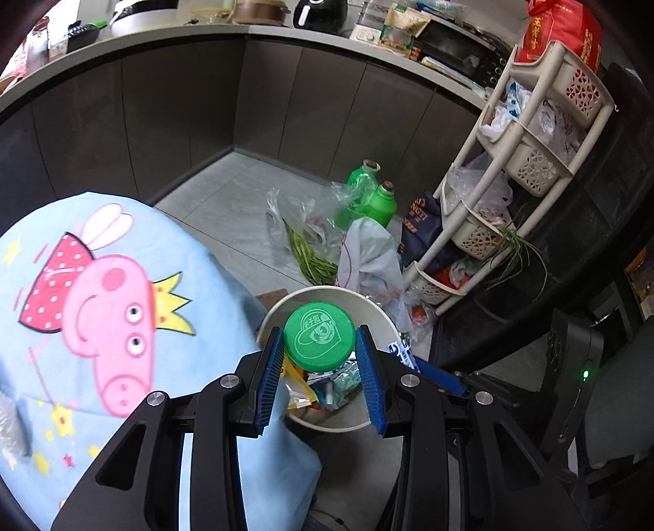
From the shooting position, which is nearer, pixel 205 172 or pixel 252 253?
pixel 252 253

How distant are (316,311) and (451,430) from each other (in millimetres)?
84

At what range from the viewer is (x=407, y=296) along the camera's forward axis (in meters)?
0.865

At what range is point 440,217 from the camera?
0.787m

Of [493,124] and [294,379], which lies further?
[493,124]

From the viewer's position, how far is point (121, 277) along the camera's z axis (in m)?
0.179

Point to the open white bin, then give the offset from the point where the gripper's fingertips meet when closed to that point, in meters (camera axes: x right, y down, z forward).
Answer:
(380, 317), offset (0.085, 0.026, 0.218)

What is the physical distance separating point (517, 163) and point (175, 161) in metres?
1.278

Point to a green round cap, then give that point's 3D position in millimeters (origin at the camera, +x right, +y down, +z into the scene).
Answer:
(320,337), at (0, 30, 118)

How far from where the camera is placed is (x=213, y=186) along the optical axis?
1.108m

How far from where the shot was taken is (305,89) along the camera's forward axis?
0.924m

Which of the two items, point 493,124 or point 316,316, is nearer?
point 316,316

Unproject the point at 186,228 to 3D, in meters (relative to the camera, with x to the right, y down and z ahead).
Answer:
(-0.558, -0.194, 0.926)

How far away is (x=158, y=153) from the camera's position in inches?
31.36

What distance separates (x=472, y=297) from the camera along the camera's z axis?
81.2 centimetres

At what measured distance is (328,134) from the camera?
3.508 feet

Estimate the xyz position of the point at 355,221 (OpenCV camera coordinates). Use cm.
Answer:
(11.2, -17.4, 80.6)

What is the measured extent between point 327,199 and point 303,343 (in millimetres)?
812

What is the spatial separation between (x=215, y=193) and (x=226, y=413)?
47.44 inches
